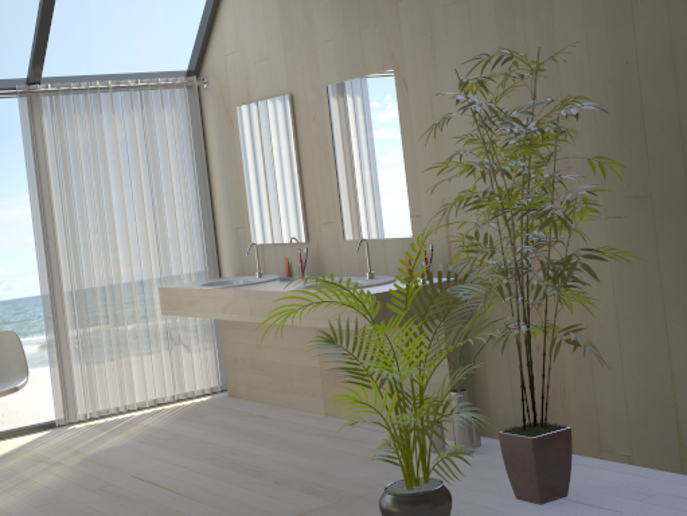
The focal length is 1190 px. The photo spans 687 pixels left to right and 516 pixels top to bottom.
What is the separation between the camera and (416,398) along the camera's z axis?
4372 millimetres

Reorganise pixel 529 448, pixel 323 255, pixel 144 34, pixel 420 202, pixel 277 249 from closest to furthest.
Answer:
pixel 529 448 < pixel 420 202 < pixel 323 255 < pixel 277 249 < pixel 144 34

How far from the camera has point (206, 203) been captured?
307 inches

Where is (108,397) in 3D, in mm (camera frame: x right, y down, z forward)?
(-1454, 857, 7412)

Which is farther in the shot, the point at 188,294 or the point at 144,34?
the point at 144,34

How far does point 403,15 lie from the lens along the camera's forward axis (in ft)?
19.3

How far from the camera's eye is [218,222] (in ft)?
25.9

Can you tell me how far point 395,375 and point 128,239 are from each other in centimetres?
389

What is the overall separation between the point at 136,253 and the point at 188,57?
419 inches

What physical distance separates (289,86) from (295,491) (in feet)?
8.66

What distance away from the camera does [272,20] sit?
6.98m

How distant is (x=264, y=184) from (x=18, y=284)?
35.3ft

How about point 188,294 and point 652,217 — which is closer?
point 652,217

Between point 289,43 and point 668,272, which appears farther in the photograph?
point 289,43

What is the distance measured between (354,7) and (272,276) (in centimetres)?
178

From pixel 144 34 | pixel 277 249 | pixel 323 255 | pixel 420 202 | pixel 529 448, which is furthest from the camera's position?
pixel 144 34

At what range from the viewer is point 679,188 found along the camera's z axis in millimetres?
4563

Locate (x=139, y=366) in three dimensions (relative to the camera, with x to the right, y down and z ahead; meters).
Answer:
(-1.29, 0.68, 7.55)

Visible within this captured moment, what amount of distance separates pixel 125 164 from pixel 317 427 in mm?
2203

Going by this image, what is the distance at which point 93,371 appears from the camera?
290 inches

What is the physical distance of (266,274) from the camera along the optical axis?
7.43 meters

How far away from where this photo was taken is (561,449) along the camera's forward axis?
458 cm

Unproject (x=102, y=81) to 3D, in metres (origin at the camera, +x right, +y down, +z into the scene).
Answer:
(-1.53, -1.13, 7.53)
